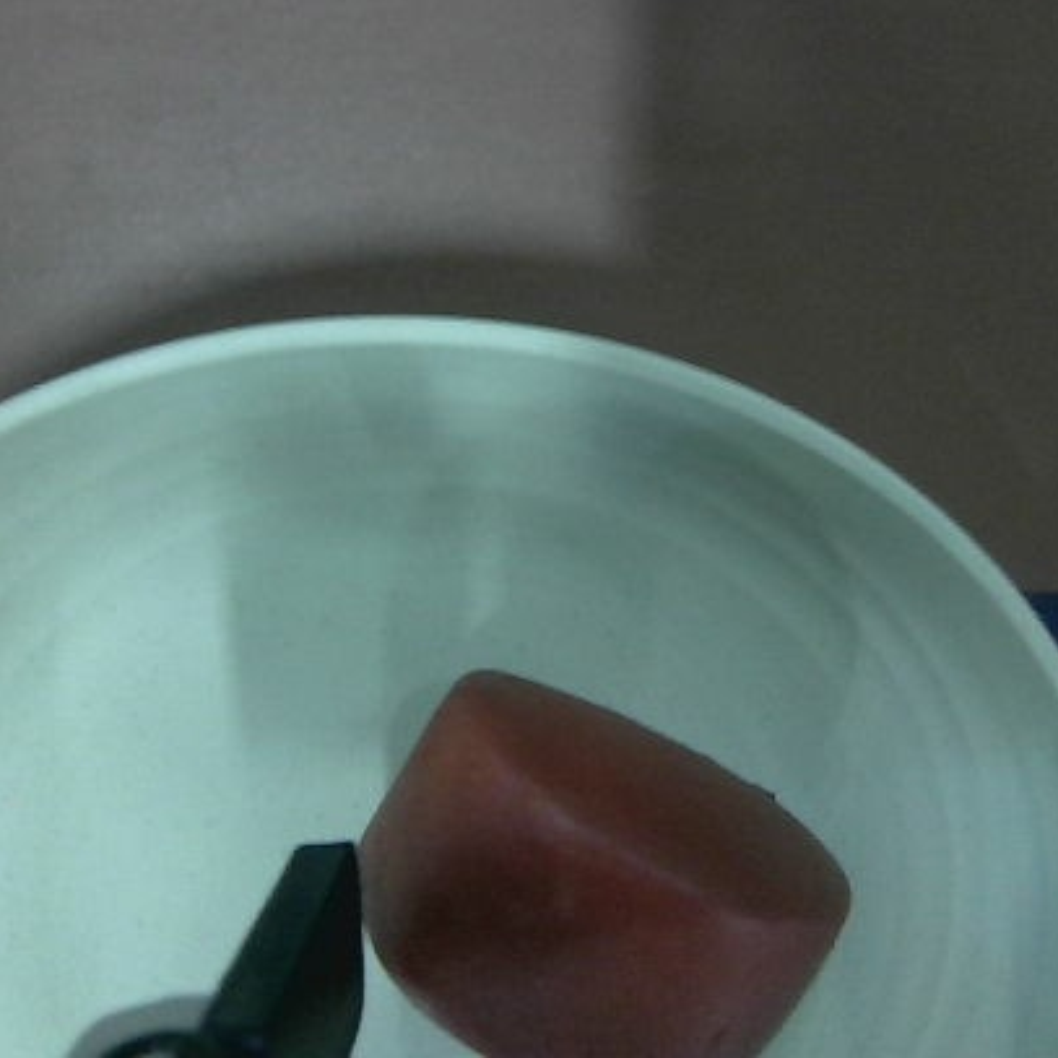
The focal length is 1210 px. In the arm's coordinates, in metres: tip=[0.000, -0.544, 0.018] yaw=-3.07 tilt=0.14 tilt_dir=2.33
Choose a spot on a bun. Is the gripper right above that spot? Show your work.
Bun: at (604, 887)
Going straight down, the gripper lands at: (716, 871)
Offset right in the image ≈ -0.016 m
Offset up in the image ≈ 0.010 m
Image right, in the arm's axes = (cos(yaw), sin(yaw)) = (cos(-3.07), sin(-3.07)) = (-0.997, -0.072)
Image up, in the arm's axes = (-sin(yaw), cos(yaw)) = (0.072, -0.997)
Move = offset right × image right + offset up × image up = -0.016 × (-0.997, -0.072) + 0.010 × (0.072, -0.997) = (0.017, -0.009) m
New position = tip + move = (0.000, -0.544) + (0.017, -0.009) = (0.017, -0.553) m
Length of the move = √(0.017² + (-0.009)²) = 0.019 m
Lined up (within 0.02 m)? 0.019 < 0.02, so yes
